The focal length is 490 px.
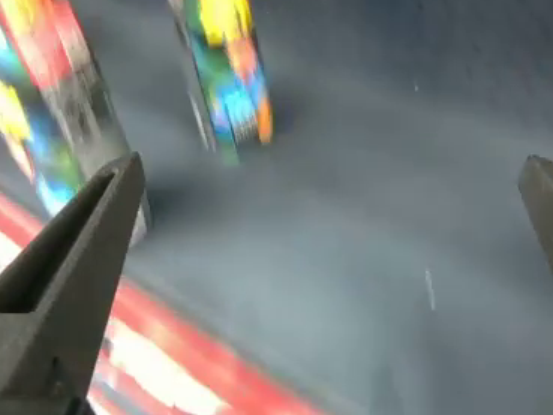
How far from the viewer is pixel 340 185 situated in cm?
36.1

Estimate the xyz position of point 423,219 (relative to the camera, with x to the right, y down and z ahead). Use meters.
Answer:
(0.100, 0.008, 0.333)

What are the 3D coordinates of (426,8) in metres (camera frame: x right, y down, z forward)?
(0.123, -0.164, 0.394)

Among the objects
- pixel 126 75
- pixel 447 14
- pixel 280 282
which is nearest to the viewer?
pixel 280 282

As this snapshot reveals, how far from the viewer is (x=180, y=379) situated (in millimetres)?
304

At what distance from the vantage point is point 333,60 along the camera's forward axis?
466 mm

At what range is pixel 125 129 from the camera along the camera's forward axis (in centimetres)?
43.6

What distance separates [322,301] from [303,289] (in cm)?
1.5

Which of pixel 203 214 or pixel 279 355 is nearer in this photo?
pixel 279 355

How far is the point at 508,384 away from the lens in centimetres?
25.6

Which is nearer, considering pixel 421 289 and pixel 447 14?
pixel 421 289

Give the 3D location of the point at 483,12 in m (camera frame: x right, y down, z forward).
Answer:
(0.160, -0.151, 0.369)

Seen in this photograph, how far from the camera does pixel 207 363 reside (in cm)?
29.0

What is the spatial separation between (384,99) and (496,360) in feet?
0.78

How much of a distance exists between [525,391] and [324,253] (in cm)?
13.6

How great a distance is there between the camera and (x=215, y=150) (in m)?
0.40

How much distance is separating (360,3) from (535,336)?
1.003ft

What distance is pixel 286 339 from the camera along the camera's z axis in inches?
11.26

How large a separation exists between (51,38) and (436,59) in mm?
309

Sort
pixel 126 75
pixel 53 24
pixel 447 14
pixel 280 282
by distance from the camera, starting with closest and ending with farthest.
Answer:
pixel 53 24 → pixel 280 282 → pixel 447 14 → pixel 126 75

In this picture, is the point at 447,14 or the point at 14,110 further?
the point at 447,14

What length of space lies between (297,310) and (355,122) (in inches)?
7.07

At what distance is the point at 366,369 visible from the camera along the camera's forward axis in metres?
0.27
